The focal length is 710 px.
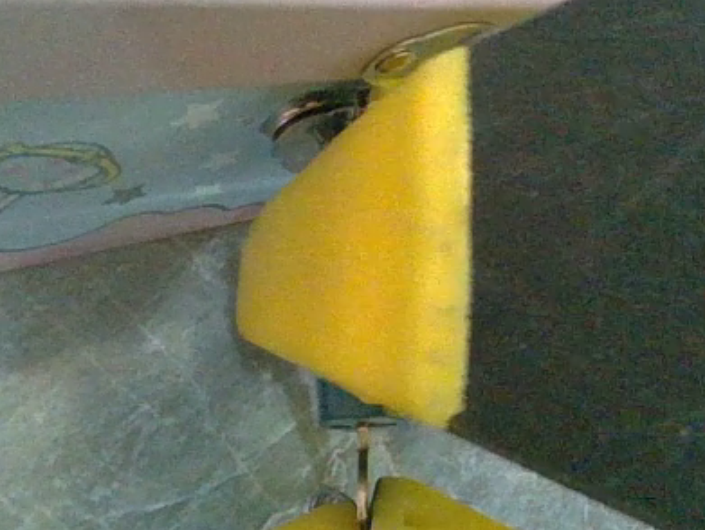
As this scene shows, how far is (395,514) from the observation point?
79mm

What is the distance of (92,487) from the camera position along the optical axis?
0.108 metres

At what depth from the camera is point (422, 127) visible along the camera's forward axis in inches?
2.54

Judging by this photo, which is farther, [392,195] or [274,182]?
[274,182]

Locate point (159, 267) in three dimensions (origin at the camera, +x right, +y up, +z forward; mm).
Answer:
(-34, 0, 126)

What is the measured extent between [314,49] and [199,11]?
0.051 feet

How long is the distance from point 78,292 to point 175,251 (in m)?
0.019

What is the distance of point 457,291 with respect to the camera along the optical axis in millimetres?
62

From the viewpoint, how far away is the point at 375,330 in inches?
2.64

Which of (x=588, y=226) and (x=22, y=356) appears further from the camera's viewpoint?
(x=22, y=356)

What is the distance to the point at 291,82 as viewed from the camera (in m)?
0.074

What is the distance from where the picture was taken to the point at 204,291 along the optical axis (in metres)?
0.129

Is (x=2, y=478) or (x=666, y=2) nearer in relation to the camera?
(x=666, y=2)

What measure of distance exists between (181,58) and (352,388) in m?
0.035

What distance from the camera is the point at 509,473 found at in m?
0.155

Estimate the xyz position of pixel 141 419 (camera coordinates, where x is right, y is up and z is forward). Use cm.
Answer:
(-3.4, -2.5, 11.5)

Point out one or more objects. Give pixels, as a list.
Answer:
- key (365,462)

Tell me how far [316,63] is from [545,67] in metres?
0.024
